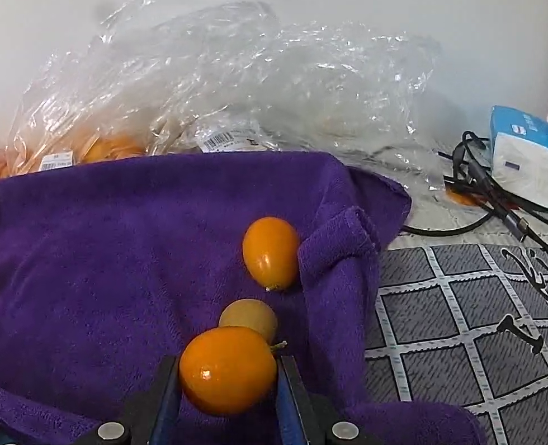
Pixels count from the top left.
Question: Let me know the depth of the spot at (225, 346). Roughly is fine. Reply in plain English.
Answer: I'd estimate 101 mm.

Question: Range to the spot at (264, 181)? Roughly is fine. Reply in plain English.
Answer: Approximately 243 mm.

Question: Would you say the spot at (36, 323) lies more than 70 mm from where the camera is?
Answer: Yes

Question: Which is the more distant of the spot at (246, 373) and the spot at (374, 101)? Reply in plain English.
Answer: That would be the spot at (374, 101).

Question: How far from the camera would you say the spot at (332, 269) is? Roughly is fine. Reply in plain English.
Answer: I'd estimate 154 mm.

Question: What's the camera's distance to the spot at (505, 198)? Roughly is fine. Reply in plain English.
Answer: That's 260 mm.

